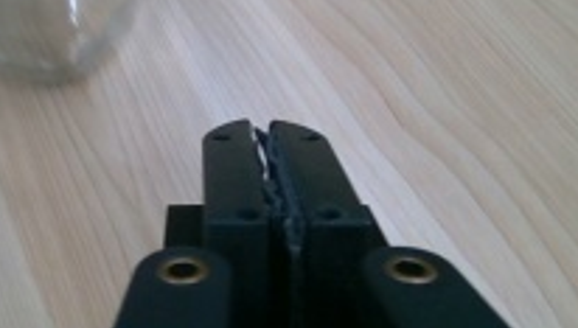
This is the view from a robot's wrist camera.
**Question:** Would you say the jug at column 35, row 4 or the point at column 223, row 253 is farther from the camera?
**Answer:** the jug at column 35, row 4

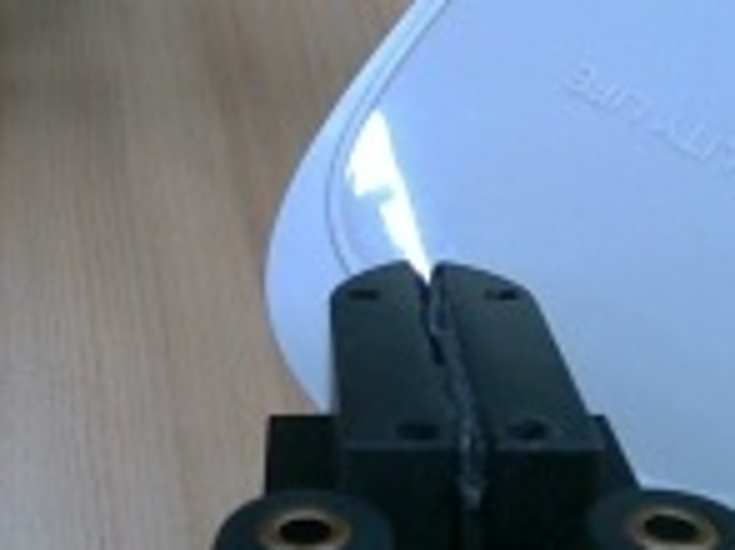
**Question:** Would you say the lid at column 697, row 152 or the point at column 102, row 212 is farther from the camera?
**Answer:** the point at column 102, row 212

